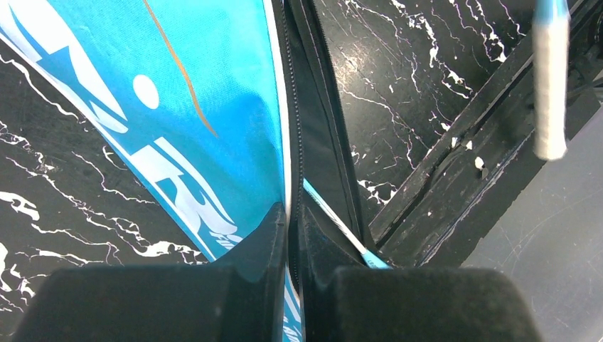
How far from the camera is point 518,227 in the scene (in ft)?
1.413

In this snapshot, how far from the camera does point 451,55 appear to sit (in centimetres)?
34.2

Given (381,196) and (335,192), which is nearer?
(335,192)

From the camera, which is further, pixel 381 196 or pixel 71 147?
pixel 381 196

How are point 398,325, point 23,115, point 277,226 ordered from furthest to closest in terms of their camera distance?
point 23,115, point 277,226, point 398,325

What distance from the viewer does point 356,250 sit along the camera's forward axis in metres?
0.363

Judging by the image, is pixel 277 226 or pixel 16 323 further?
pixel 16 323

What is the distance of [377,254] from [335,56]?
23.6 centimetres

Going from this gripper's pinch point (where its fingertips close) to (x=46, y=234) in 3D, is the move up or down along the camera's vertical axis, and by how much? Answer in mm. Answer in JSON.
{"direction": "down", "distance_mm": 37}

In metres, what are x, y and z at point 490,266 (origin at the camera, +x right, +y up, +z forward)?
(0.277, -0.131, 0.435)

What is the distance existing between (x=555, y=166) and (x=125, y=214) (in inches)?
21.21

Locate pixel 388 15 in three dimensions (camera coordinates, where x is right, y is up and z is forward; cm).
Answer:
(9.5, 16.2, 31.3)

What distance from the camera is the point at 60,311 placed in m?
0.031

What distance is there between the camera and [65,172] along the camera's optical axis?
270 millimetres

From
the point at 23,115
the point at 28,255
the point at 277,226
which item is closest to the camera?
the point at 277,226

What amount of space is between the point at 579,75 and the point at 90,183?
1.889 ft

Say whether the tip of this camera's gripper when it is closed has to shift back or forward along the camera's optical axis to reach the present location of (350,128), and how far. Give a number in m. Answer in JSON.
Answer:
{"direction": "forward", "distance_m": 0.181}

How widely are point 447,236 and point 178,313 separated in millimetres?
428

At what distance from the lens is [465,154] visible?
382mm

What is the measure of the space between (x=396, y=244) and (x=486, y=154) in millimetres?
162

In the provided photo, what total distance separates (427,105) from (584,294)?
461 millimetres

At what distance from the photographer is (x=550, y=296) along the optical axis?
1.594ft

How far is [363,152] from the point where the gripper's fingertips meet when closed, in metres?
0.210

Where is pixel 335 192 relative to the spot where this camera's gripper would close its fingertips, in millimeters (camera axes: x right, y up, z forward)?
(44, -2, 178)

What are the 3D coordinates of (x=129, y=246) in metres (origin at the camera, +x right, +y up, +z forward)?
(-0.162, -0.070, 0.298)

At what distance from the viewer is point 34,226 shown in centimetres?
27.3

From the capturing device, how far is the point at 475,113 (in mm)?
371
